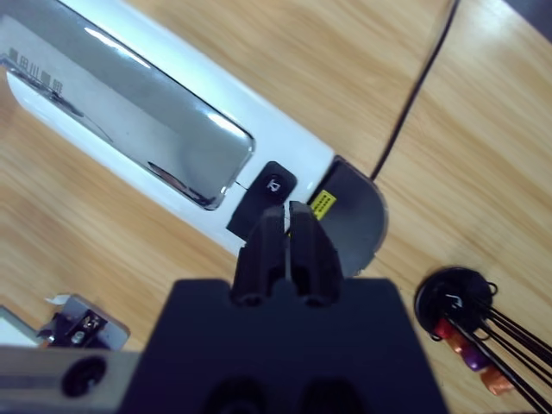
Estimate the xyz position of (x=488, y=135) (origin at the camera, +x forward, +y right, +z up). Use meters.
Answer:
(0.333, 0.270, 0.110)

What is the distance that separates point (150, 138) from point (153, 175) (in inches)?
0.80

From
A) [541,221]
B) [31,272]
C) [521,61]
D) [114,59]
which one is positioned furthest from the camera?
[31,272]

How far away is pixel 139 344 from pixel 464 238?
517 millimetres

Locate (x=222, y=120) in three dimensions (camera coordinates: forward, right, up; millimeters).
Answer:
(139, -33, 54)

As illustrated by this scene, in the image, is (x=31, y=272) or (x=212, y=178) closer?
(x=212, y=178)

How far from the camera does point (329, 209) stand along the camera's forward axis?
193 mm

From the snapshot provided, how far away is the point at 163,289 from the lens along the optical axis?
1.280ft

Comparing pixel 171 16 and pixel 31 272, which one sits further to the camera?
pixel 31 272

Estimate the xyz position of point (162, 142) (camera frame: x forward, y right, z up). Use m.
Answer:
(0.142, -0.067, 0.042)

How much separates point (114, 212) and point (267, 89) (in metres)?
0.280

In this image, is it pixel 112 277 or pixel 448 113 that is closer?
pixel 448 113

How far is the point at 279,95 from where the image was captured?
33.6cm

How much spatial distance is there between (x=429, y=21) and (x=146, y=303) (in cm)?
55.2

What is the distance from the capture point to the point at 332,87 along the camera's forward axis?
1.087ft

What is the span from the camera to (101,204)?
1.219 feet

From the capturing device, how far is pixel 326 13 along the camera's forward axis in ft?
1.038

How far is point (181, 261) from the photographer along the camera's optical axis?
381 millimetres

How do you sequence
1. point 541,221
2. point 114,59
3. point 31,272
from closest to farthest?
point 114,59
point 541,221
point 31,272

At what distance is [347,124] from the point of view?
338 mm

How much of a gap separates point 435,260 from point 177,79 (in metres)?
0.381

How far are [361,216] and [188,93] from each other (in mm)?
140

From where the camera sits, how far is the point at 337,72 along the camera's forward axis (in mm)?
328
